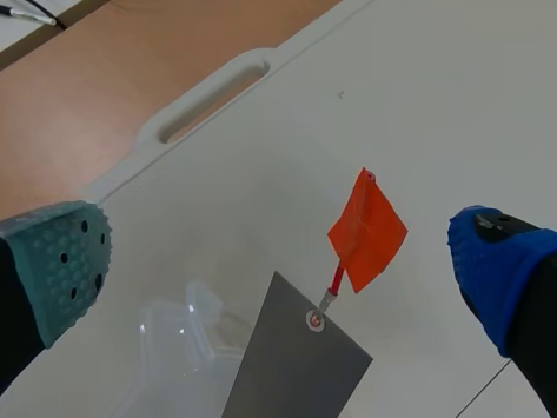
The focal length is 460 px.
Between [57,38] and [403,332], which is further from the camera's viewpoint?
[57,38]

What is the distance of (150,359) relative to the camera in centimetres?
28.4

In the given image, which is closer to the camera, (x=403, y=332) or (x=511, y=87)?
(x=403, y=332)

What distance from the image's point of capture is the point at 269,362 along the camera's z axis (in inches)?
6.75

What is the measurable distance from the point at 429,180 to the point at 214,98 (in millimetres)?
181

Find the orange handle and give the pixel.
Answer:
[366,233]

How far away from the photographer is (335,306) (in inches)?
10.85

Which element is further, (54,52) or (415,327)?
(54,52)

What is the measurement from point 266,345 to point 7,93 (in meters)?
0.719

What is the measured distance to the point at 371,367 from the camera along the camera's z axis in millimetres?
257

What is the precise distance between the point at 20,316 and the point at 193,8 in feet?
2.383

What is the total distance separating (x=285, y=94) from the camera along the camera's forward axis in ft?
1.144

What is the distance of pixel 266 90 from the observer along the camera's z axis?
35.3 centimetres

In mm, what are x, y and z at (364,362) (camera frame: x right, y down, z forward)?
(27, 47, 141)

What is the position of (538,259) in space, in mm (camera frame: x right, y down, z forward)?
(49, 10, 82)

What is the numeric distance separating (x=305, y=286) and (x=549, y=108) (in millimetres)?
209

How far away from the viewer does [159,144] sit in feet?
1.145

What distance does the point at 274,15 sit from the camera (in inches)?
27.46
